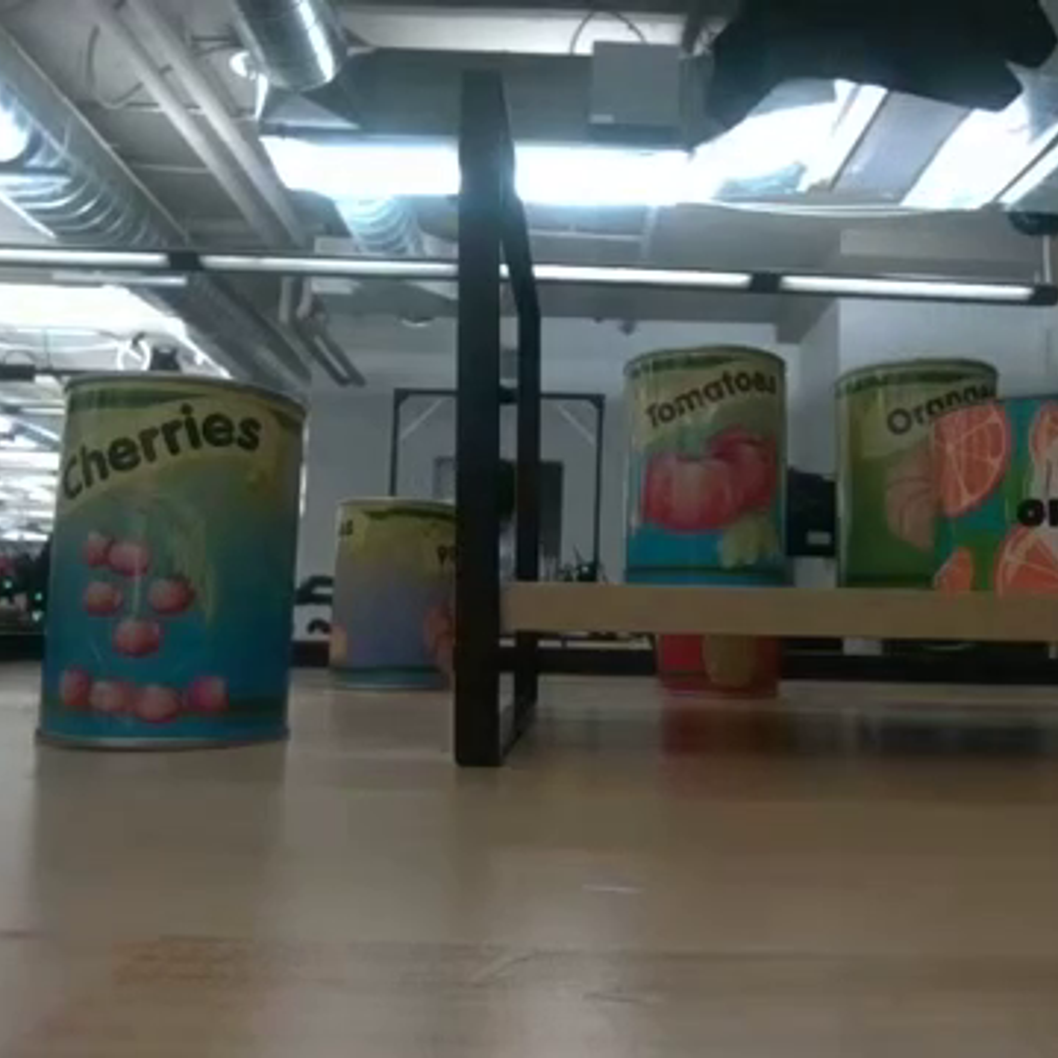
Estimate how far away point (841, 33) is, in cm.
30.8
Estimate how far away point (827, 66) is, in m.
0.315
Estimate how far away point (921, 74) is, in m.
0.303
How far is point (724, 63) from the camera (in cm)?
34.8
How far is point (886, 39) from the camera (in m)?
0.306
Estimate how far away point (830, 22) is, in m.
0.309
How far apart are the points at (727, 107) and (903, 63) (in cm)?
7.5
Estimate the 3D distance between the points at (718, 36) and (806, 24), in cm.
4.9
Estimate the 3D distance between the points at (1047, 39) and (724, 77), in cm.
11.0
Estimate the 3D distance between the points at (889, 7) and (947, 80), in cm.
3.2
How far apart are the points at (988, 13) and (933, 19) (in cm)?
1.5
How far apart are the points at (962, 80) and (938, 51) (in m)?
0.013
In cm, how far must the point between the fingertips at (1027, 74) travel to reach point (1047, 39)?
1.4
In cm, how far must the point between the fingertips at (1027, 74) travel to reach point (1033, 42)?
1.5
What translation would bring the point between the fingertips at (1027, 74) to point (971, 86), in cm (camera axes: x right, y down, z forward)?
-1.4, 0.0, 0.8
